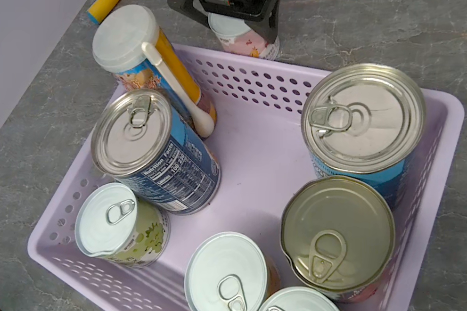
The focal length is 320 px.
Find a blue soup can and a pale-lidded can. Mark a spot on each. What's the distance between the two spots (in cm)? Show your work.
Blue soup can: pixel (148, 148), depth ≈ 27.4 cm
Pale-lidded can: pixel (364, 107), depth ≈ 22.7 cm
Offset in the image plane ≈ 17.2 cm
Depth offset = 27.4 − 22.7 = 4.7 cm
Distance = √(offset in the image plane² + depth offset²) = √(17.2² + 4.7²) = 17.8 cm
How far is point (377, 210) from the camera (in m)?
0.206
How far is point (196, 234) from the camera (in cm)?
35.7
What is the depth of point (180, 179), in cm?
31.0
